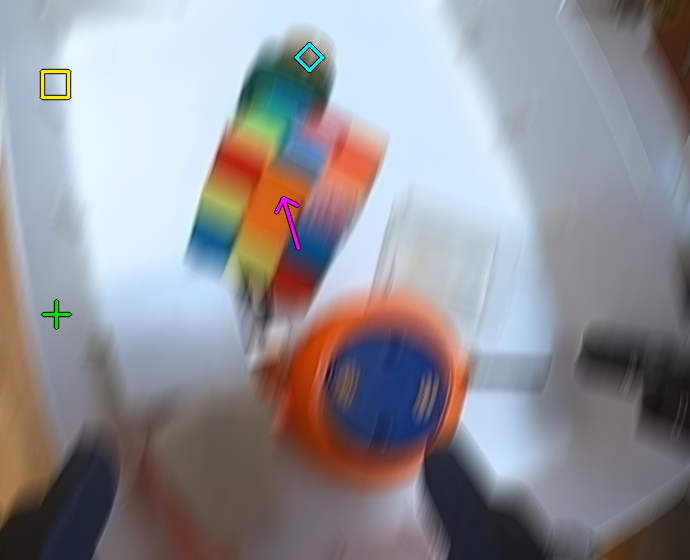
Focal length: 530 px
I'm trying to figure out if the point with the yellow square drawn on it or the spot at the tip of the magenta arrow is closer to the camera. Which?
The spot at the tip of the magenta arrow.
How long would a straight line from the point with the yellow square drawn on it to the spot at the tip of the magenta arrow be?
About 15.1 cm.
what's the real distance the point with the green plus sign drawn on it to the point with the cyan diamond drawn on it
About 16.3 cm.
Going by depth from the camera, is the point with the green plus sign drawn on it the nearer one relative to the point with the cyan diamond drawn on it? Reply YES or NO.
YES.
